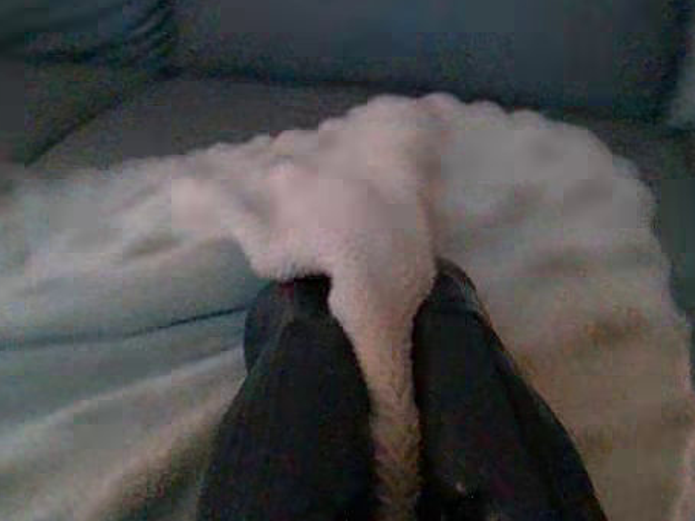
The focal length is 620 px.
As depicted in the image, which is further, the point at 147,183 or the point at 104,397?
the point at 147,183

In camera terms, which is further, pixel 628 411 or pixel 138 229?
pixel 138 229

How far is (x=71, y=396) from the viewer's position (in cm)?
9.5

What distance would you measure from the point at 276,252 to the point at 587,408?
0.173ft

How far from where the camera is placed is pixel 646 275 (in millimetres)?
120

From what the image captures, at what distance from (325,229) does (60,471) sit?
50mm

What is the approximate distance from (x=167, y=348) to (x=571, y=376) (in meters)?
0.066

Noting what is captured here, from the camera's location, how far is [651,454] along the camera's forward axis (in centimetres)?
9.1

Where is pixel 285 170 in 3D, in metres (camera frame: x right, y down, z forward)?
(-0.013, -0.018, 0.123)

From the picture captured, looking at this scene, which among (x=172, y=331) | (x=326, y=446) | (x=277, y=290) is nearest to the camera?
(x=326, y=446)

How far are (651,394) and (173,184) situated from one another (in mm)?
103

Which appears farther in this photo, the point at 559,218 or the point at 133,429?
the point at 559,218

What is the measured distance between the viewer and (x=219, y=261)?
0.105 m

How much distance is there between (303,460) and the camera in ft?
0.189

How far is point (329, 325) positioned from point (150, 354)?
1.80 inches

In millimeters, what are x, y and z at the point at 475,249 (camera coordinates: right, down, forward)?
(24, -2, 120)

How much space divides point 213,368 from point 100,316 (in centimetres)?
2.1

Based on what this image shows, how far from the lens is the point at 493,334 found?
71mm

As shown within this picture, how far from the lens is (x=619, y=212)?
135 mm

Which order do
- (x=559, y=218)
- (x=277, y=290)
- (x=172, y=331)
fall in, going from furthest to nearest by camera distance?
(x=559, y=218)
(x=172, y=331)
(x=277, y=290)

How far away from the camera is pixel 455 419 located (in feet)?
0.205

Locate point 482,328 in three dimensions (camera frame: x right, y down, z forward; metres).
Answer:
(0.015, 0.008, 0.071)

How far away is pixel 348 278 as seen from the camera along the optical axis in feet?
0.245
